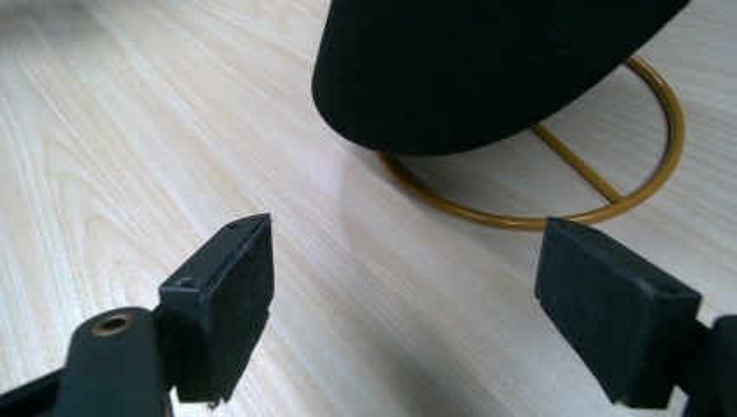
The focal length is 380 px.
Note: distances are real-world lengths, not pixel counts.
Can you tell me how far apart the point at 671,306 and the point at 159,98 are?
27.6 cm

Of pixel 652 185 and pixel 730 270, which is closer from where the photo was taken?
pixel 730 270

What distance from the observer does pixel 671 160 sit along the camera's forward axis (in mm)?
173

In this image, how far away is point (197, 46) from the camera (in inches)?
10.90

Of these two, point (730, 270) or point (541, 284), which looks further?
point (730, 270)

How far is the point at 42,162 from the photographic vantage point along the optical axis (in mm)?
221

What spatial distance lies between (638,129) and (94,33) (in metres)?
0.390

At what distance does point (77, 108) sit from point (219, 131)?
0.111 meters

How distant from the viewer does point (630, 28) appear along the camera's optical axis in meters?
0.073

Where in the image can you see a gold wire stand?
[557, 209]

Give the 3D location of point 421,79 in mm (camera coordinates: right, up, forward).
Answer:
(15, 36, 105)

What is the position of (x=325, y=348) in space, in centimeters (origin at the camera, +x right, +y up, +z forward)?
(-1.6, -5.4, 14.4)

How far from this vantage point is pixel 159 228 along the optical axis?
185 millimetres

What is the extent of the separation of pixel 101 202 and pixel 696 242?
0.279 m

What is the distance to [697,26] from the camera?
0.228 m

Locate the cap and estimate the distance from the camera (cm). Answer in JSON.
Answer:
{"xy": [485, 59], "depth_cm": 9.1}

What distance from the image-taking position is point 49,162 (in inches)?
8.67

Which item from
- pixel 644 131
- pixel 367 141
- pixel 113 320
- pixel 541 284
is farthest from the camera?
pixel 644 131

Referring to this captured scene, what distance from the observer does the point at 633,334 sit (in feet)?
0.217
